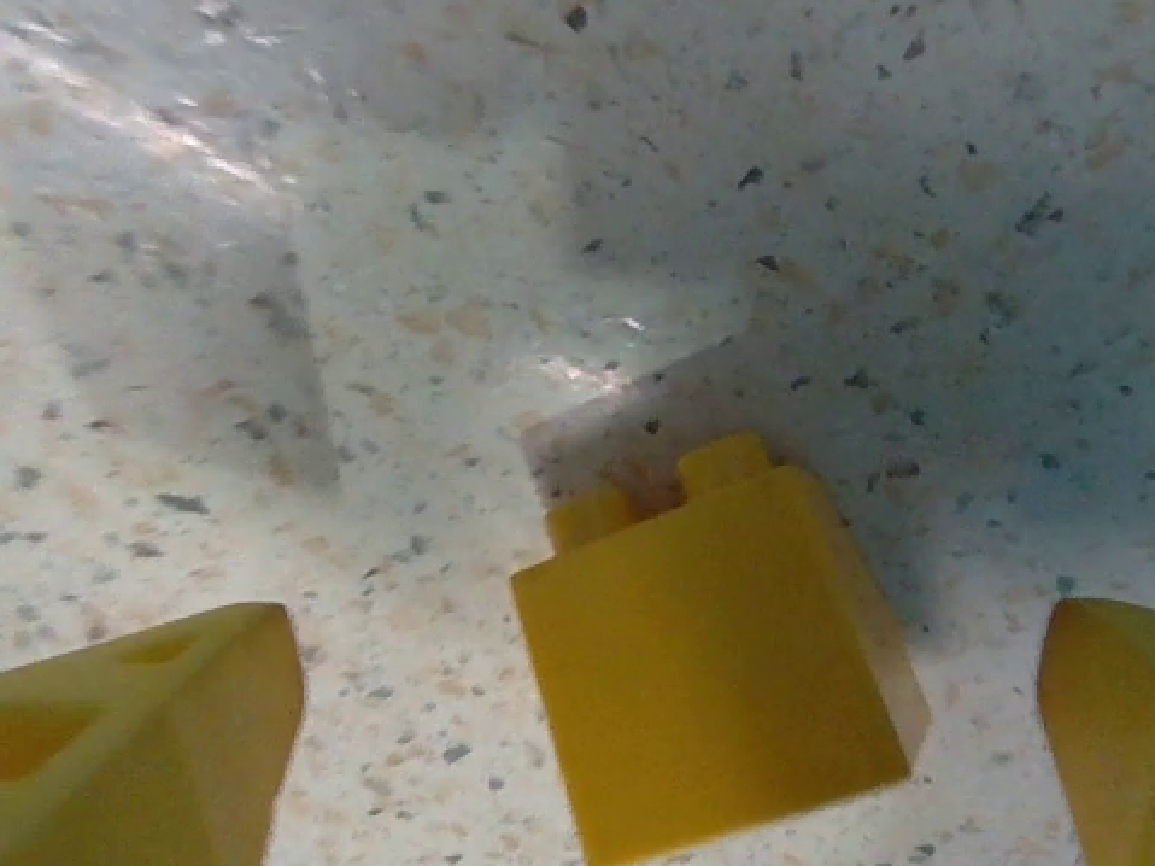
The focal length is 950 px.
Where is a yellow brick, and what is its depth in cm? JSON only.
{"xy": [714, 674], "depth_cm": 8.9}
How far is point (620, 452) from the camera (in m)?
0.104
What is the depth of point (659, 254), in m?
0.094
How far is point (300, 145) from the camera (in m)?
0.090
